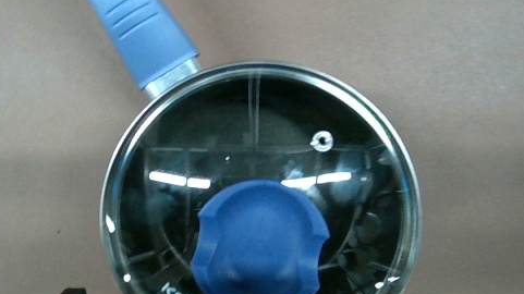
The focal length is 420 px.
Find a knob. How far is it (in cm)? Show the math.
Pixel: (259, 247)
Opposite edges: (198, 237), (318, 260)
Size in pixels = √((318 - 198)² + (260 - 237)²) = 122 px
Actual size ≈ 5.3 cm
Distance from the camera = focal length × actual size / size in pixels = 420 × 5.3 / 122 = 18.2 cm
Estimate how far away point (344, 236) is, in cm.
22.4
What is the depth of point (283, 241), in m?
0.185
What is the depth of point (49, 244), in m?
0.320
